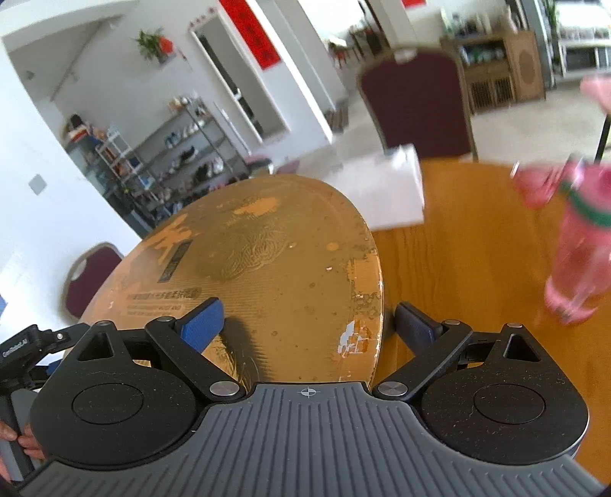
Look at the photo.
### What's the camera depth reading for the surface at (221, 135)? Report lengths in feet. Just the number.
8.8

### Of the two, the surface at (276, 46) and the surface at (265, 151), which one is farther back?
surface at (265, 151)

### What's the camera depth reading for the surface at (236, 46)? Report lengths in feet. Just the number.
6.9

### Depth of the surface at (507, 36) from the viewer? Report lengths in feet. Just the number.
4.4

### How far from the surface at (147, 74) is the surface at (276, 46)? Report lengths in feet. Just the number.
4.7

